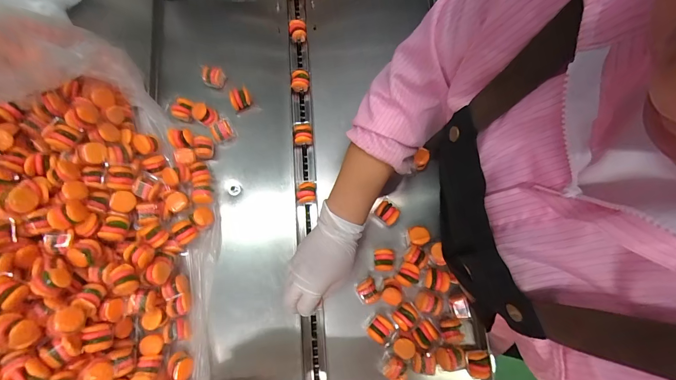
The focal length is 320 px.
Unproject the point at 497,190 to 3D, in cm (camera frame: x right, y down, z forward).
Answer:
(13.9, 0.1, 27.7)

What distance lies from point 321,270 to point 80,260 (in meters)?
0.300

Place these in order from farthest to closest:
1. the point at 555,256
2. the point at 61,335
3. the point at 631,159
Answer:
the point at 61,335
the point at 555,256
the point at 631,159

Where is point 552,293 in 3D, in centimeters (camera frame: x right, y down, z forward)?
(16.7, 8.1, 24.8)

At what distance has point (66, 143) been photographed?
427 mm

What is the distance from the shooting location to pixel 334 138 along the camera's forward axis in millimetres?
1162

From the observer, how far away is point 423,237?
47.2cm

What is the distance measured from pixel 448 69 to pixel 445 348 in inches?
14.72

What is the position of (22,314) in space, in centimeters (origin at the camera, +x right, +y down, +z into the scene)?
(-36.1, 14.2, 36.6)

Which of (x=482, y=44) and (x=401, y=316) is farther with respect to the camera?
(x=401, y=316)

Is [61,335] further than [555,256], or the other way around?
[61,335]

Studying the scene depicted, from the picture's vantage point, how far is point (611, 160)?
21.6 cm

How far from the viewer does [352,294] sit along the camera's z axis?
49.5cm

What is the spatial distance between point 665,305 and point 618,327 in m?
0.027

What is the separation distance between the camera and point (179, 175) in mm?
475

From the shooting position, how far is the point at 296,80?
56.0 cm

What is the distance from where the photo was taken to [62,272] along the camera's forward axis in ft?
1.263

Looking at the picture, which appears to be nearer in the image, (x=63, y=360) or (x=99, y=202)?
(x=63, y=360)

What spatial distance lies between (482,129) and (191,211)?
1.418 feet

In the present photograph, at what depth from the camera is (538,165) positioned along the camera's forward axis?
0.249 m

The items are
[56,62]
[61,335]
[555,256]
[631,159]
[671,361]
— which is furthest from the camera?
[56,62]

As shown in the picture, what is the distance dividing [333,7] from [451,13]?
47.3 centimetres

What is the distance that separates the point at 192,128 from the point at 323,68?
1.601 feet
